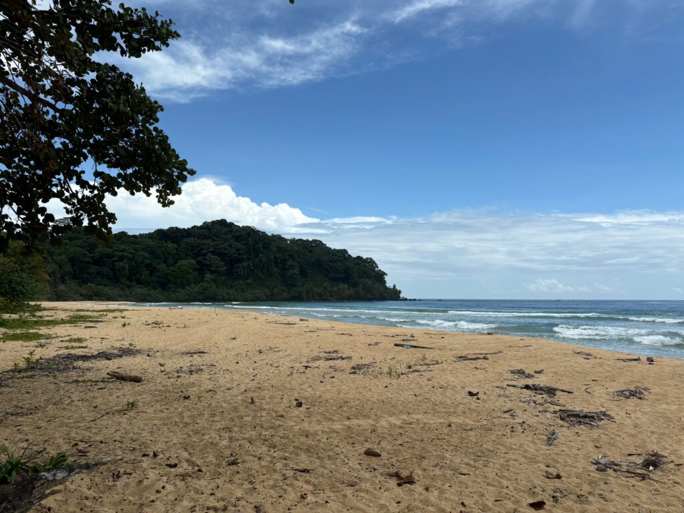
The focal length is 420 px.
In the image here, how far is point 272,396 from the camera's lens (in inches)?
279

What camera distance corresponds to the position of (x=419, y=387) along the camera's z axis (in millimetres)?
8109

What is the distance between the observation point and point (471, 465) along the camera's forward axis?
4.59 meters

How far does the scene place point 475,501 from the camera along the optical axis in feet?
12.6

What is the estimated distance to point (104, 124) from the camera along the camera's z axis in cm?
515

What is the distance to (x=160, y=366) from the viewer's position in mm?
9547

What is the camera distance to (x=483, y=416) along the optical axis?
631 centimetres

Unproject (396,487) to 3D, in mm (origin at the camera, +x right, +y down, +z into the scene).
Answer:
(524, 2227, 4078)

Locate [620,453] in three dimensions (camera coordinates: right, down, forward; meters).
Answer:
(3.32, 2.34, 5.04)

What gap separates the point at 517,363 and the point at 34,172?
10918mm

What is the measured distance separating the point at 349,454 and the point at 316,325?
1867cm

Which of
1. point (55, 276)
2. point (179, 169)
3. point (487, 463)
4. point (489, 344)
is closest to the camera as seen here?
point (487, 463)

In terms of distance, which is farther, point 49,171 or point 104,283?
point 104,283

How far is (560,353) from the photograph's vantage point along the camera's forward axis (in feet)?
42.8

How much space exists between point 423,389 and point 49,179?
265 inches

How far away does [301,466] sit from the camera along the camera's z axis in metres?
4.47

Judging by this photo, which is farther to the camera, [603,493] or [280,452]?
[280,452]

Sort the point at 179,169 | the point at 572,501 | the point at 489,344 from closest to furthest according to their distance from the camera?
the point at 572,501 < the point at 179,169 < the point at 489,344

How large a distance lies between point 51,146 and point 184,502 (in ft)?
13.0

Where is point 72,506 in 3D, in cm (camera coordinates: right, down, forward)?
(-219, 203, 345)

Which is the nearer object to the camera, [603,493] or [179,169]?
[603,493]

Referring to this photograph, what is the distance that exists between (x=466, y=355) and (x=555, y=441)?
684 centimetres

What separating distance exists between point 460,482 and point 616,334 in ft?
77.0
